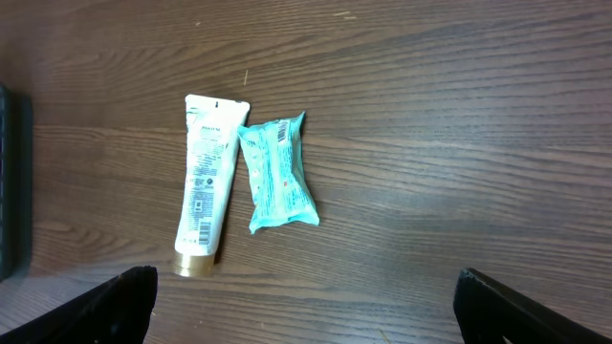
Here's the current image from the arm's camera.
Q: How far is point (383, 292) from me, looking through this camera? Use a full sentence.
A: The camera's distance to point (383, 292) comes out to 316 mm.
Q: How far is point (259, 298) from me, looking through this camera? Use a full sentence.
A: The camera's distance to point (259, 298) comes out to 367 mm.
Q: How far is point (207, 311) from me, looking through this camera? Use a full sentence.
A: The camera's distance to point (207, 311) comes out to 393 mm.
Q: How far is point (303, 217) from me, looking through this camera? Use a full sentence.
A: The camera's distance to point (303, 217) comes out to 318 mm.
Q: How far is point (610, 260) from me, looking through this camera? Use a full sentence.
A: The camera's distance to point (610, 260) comes out to 254 mm.
